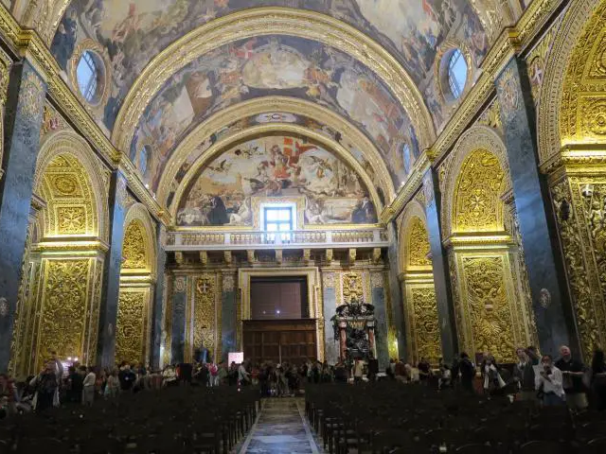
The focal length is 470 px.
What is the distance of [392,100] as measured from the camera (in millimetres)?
17097

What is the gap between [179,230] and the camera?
2178cm

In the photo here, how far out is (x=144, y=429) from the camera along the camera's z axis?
500 centimetres

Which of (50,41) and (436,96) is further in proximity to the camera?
(436,96)

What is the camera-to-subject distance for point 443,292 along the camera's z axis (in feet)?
46.6

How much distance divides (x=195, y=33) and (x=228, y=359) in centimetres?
1266

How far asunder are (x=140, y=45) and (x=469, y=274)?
12.2 metres

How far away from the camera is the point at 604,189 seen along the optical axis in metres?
8.81

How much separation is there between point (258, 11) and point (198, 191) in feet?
30.7

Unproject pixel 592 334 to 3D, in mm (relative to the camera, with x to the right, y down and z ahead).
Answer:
(4837, 1798, 8051)

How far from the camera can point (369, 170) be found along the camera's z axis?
73.1 feet

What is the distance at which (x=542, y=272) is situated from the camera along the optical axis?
29.3 feet

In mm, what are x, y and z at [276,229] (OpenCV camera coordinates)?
(-1240, 109, 22364)

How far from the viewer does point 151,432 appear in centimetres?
485

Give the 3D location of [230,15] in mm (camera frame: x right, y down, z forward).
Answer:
(-2436, -7107, 15804)

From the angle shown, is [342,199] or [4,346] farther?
[342,199]

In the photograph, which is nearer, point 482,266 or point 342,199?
point 482,266

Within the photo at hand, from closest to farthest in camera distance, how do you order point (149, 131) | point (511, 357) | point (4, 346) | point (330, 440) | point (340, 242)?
point (330, 440) → point (4, 346) → point (511, 357) → point (149, 131) → point (340, 242)

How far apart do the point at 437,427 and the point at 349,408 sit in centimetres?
168

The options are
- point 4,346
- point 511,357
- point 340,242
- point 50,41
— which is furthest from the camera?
point 340,242

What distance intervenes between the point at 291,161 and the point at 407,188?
24.1ft

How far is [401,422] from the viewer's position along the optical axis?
5287mm

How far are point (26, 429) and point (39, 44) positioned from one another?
8165 mm
